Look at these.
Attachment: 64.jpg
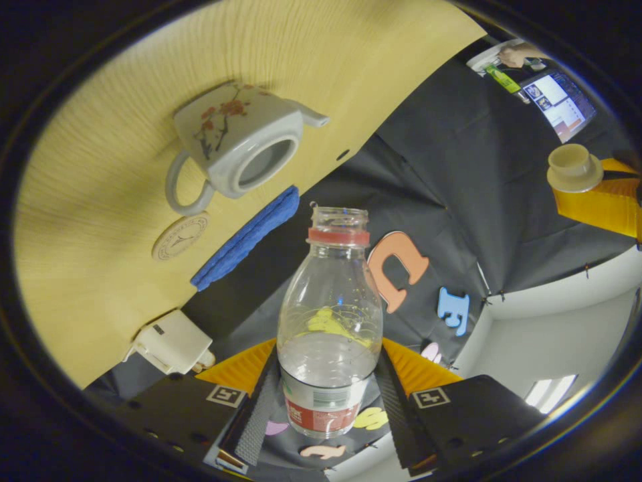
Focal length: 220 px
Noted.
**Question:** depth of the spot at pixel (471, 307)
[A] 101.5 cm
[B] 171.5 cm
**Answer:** [A] 101.5 cm

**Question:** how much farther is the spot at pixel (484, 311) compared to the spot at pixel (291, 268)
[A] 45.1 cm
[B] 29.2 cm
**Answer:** [A] 45.1 cm

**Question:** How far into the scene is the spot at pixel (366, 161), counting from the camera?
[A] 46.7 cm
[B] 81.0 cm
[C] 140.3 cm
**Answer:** [B] 81.0 cm

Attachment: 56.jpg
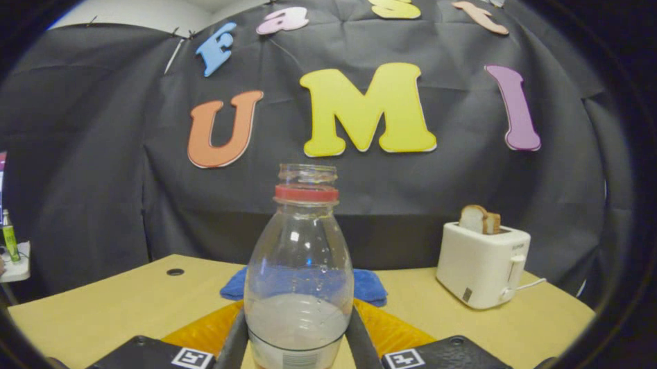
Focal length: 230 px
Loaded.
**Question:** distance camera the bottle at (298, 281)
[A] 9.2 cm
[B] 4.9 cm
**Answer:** [A] 9.2 cm

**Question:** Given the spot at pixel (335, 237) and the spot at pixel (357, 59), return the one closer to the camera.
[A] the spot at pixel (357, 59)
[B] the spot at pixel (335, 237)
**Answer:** [B] the spot at pixel (335, 237)

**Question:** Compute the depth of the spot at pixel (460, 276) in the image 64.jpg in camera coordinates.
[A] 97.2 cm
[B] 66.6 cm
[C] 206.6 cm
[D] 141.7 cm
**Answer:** [A] 97.2 cm

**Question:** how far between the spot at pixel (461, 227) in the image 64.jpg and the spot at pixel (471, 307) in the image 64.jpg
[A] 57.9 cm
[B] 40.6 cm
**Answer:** [A] 57.9 cm

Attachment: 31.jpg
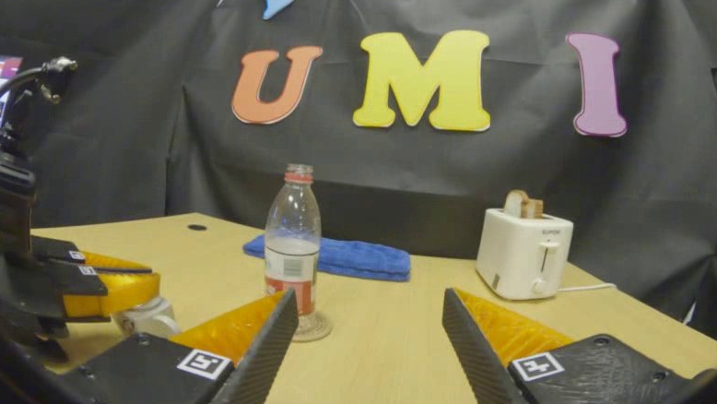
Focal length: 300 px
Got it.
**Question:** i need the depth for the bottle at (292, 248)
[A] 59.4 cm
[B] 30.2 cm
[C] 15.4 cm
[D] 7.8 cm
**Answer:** [B] 30.2 cm

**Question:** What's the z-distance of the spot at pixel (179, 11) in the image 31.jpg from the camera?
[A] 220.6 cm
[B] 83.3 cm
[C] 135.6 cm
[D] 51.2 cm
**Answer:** [B] 83.3 cm

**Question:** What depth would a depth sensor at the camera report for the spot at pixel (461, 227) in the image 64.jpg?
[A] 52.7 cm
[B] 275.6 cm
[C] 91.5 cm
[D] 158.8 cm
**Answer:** [C] 91.5 cm

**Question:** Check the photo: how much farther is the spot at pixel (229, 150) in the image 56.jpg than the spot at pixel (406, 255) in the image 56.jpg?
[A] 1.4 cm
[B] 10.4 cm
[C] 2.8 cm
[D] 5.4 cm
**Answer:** [B] 10.4 cm

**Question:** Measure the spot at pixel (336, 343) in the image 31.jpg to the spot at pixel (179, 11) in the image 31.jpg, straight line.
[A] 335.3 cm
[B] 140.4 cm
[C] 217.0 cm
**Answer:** [B] 140.4 cm

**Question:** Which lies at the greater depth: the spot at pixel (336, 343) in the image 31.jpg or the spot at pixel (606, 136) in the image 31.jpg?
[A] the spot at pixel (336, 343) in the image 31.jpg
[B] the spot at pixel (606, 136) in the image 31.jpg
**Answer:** [B] the spot at pixel (606, 136) in the image 31.jpg

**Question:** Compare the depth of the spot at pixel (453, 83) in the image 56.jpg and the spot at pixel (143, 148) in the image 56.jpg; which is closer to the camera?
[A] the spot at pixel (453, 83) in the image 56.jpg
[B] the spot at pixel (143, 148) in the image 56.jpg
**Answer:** [A] the spot at pixel (453, 83) in the image 56.jpg

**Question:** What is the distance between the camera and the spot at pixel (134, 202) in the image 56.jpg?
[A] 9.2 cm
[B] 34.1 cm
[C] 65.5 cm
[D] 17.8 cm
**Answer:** [C] 65.5 cm

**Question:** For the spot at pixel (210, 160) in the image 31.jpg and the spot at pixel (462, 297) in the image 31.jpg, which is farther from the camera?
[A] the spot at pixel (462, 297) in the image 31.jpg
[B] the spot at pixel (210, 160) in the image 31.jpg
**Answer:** [B] the spot at pixel (210, 160) in the image 31.jpg

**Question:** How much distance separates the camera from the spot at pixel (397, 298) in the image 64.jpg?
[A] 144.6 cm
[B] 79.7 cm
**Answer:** [B] 79.7 cm

